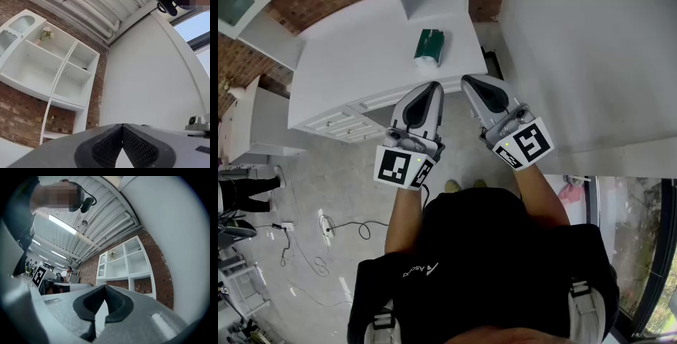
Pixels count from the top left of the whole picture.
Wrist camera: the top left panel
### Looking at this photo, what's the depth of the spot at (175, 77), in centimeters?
46.3 centimeters

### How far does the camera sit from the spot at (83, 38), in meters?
1.346 meters

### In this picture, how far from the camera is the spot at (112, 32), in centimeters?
135.2 centimeters

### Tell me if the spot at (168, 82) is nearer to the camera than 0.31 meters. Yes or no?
no

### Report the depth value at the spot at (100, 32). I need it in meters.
1.323 meters

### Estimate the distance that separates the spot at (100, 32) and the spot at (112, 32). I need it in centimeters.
22.0 centimeters

